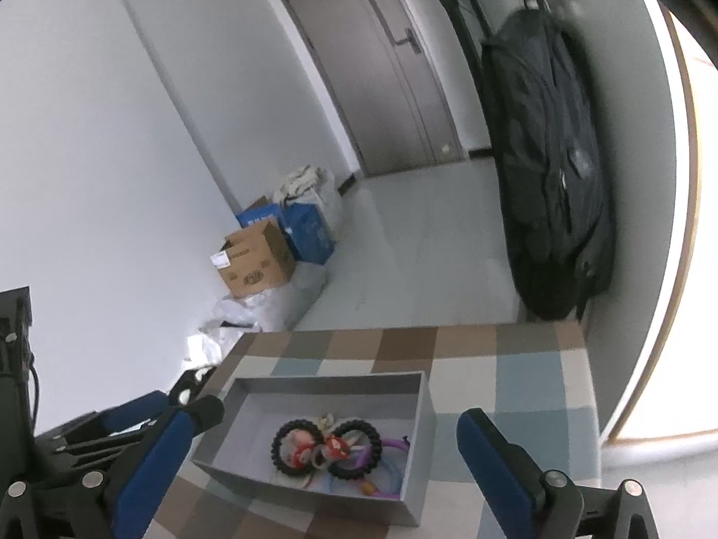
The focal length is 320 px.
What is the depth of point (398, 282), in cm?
116.9
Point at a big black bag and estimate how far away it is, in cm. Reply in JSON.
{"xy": [556, 206], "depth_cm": 29.7}
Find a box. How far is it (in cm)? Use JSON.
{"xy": [255, 260], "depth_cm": 117.2}
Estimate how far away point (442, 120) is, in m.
1.864
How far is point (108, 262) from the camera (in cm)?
89.7
